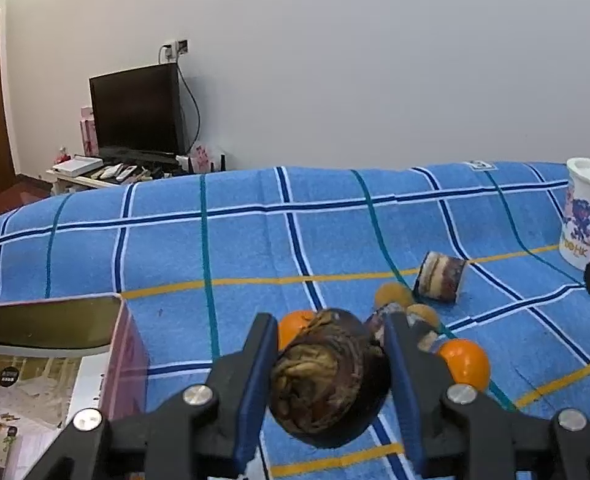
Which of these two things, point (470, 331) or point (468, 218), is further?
point (468, 218)

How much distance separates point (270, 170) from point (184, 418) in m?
0.32

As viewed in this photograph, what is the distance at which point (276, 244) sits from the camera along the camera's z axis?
1.050 ft

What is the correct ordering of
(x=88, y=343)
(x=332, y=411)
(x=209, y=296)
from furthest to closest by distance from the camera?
(x=209, y=296)
(x=88, y=343)
(x=332, y=411)

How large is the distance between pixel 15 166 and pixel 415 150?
422.4 cm

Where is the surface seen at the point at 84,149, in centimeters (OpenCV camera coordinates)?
(-140.7, -58.1, 216.0)

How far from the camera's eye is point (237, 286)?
0.28m

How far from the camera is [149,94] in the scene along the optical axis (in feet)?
5.31

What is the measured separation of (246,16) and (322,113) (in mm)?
543

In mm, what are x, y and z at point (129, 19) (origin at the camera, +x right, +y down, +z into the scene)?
(-958, -1206, 1681)

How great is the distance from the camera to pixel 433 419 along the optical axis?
0.231 ft

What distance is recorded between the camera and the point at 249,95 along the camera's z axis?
1.50 m

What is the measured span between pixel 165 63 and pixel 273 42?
53.0cm

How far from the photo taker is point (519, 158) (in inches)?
41.77

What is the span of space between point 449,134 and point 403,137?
16.6cm

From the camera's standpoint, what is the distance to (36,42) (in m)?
2.31

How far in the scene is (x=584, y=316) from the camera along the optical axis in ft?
0.72

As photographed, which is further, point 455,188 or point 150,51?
point 150,51

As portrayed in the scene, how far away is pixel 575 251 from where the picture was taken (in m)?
0.29

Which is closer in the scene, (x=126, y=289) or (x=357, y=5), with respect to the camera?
(x=126, y=289)

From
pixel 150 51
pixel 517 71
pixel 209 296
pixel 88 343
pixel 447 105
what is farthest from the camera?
pixel 150 51

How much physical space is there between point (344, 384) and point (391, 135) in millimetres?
1283

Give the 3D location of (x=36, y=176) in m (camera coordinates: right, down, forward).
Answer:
(-2.588, -0.597, 3.043)
